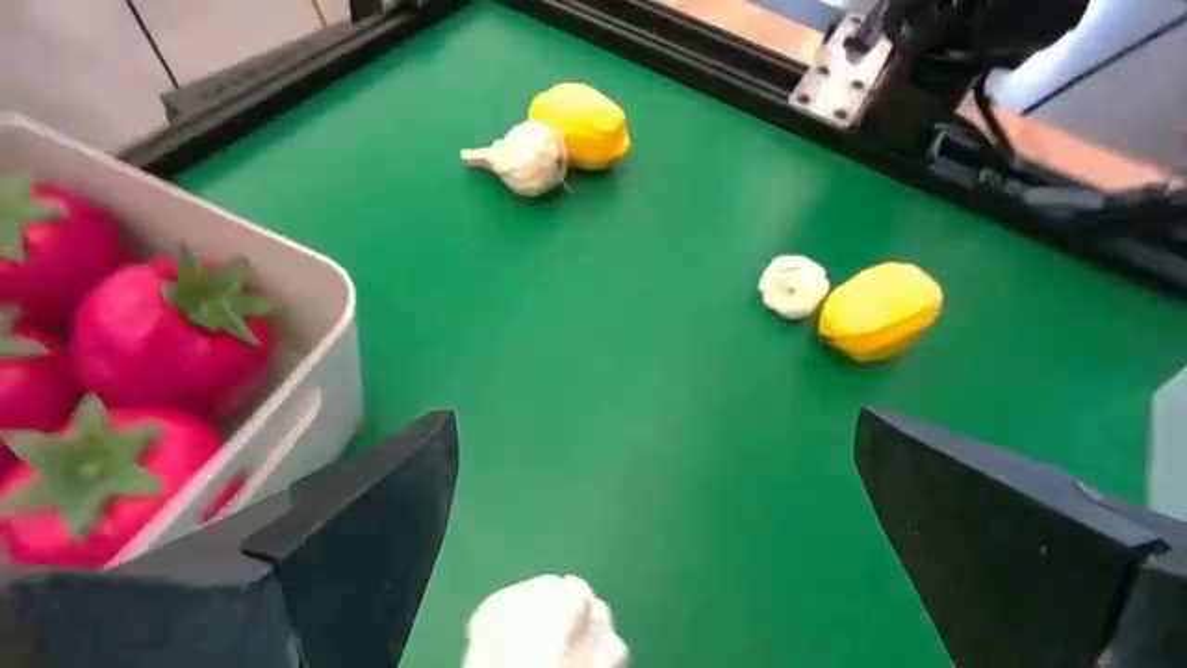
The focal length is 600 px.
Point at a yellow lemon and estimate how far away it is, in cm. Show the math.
Position in the image: (583, 114)
Endpoints: (552, 88), (617, 159)
Apparent size = √((617 − 552)² + (159 − 88)²) = 96 px
Real size ≈ 6.1 cm
Distance from the camera = focal length × real size ÷ apparent size = 600 × 6.1 ÷ 96 = 38.1 cm
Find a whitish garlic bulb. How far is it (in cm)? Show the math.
Position in the image: (542, 624)
Endpoints: (470, 621), (611, 621)
Apparent size = 611 − 470 = 141 px
Real size ≈ 5.3 cm
Distance from the camera = focal length × real size ÷ apparent size = 600 × 5.3 ÷ 141 = 22.6 cm
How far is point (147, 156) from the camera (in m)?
0.338
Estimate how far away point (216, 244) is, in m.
0.246
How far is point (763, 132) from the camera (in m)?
0.469
